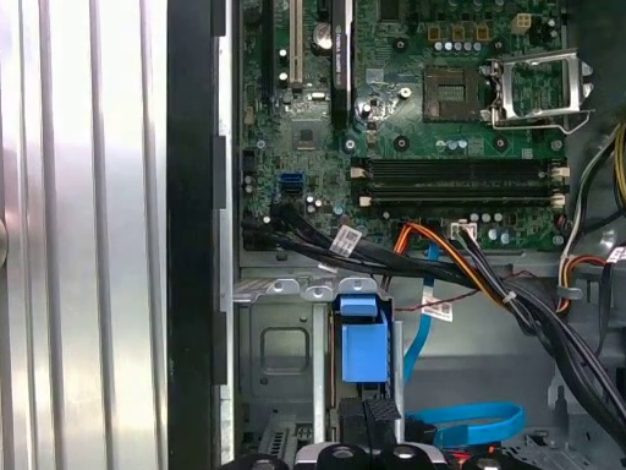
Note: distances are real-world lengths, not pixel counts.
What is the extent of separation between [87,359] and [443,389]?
27.9 centimetres

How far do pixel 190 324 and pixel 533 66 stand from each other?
1.036 ft

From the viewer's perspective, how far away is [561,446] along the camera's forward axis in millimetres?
359

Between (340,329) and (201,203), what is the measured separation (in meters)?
0.084

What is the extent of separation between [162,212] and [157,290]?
0.202 feet

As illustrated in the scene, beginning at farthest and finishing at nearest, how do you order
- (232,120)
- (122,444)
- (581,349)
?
1. (122,444)
2. (581,349)
3. (232,120)

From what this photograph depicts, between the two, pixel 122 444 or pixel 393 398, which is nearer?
pixel 393 398

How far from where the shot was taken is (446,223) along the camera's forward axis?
348 millimetres

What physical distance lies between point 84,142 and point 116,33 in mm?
90

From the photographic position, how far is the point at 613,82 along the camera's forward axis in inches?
12.18

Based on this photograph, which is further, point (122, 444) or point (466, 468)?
point (122, 444)

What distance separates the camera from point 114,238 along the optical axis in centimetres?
38.6

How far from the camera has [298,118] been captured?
36.4 cm

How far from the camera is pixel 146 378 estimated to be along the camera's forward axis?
1.260ft

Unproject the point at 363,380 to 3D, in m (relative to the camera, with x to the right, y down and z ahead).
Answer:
(0.023, 0.066, 0.220)

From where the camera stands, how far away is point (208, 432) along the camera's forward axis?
0.675 ft

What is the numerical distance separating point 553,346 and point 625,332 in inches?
4.80

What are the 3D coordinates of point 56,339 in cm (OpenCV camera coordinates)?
(-20.0, 8.2, 38.6)

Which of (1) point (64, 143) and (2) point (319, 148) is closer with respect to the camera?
(2) point (319, 148)

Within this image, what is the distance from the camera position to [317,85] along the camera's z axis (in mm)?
364

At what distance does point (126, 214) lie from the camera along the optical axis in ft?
1.266

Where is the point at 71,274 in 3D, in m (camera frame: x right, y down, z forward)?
(-0.189, 0.031, 0.386)

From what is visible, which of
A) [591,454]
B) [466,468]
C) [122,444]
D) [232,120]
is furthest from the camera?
[122,444]
